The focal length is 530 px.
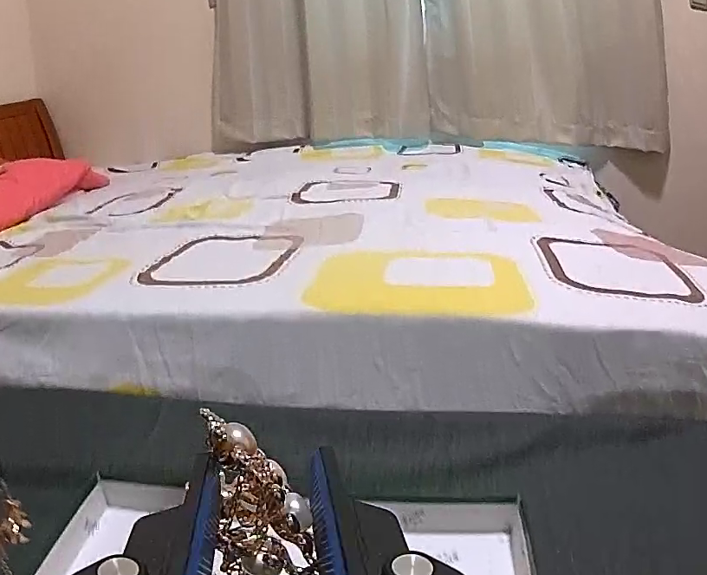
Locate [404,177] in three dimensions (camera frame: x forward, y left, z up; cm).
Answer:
(127.5, -12.7, 26.7)

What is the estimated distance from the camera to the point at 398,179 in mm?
1256

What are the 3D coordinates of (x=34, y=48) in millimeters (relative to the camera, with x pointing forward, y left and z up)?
(1882, 1355, 1116)

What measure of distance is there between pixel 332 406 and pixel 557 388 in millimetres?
233

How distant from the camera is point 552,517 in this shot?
367 millimetres

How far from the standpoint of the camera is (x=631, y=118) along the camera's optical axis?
5.330 ft

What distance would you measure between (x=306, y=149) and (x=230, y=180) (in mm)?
441

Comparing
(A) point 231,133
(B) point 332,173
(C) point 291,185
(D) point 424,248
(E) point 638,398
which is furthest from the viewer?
(A) point 231,133

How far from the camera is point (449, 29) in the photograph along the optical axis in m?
1.629

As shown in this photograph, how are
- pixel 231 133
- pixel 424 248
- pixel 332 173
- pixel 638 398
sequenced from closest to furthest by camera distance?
pixel 638 398 → pixel 424 248 → pixel 332 173 → pixel 231 133

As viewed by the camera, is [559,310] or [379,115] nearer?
[559,310]

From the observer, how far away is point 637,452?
434 mm

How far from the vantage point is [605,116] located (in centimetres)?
163.5

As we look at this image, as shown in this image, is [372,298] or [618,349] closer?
[618,349]

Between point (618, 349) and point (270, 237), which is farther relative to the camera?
point (270, 237)

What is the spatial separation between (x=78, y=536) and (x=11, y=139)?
2028 millimetres

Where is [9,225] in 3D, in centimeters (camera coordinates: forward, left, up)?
(119.2, 90.1, 18.7)

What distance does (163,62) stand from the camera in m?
1.871

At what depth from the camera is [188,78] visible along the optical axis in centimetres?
188.7

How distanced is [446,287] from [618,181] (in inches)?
59.79

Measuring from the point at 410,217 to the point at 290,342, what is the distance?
0.432m

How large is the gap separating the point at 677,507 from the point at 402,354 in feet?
1.003

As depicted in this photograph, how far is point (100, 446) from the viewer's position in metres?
0.465
